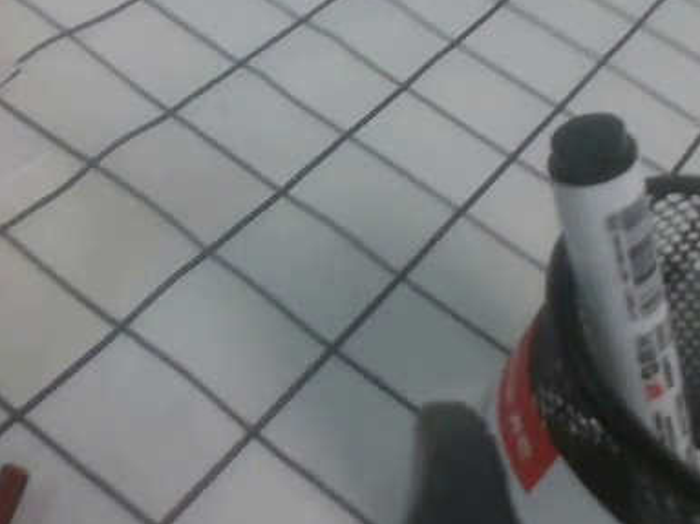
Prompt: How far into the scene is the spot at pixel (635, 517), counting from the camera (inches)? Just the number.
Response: 8.4

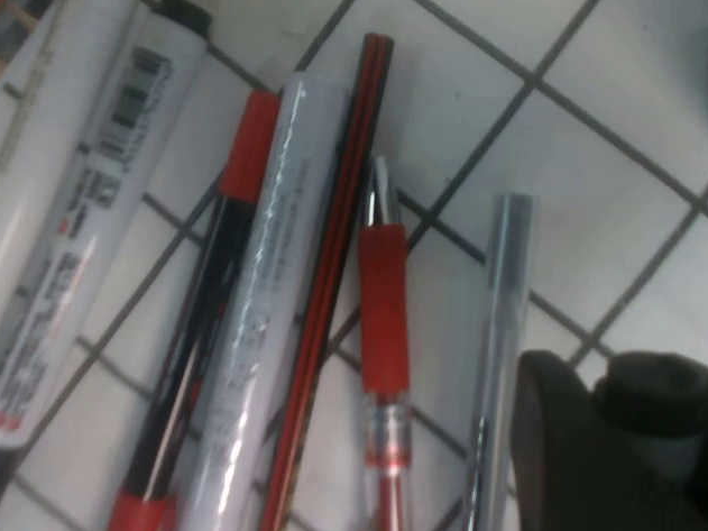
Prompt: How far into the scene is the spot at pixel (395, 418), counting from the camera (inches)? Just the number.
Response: 6.5

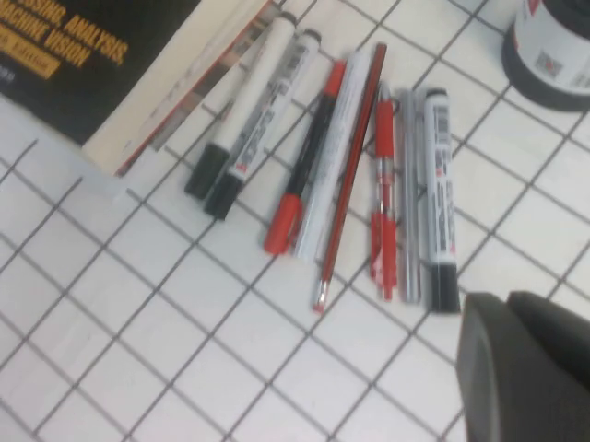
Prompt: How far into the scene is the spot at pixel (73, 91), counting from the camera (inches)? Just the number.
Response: 13.0

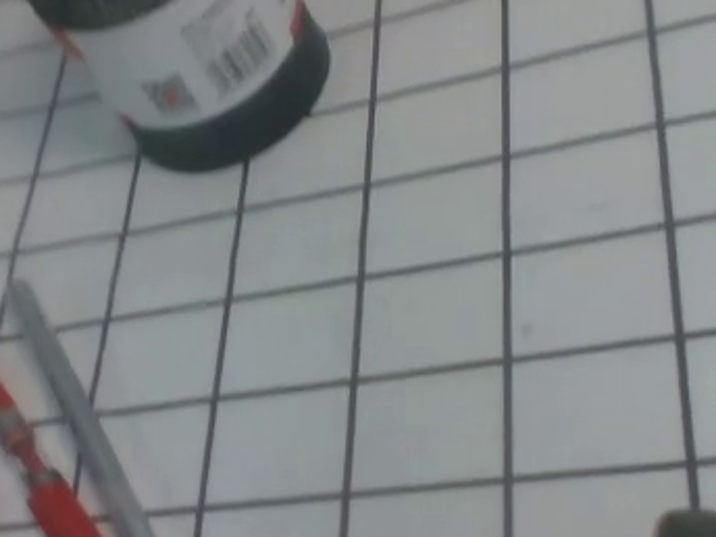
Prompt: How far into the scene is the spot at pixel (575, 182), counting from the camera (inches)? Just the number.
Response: 15.8

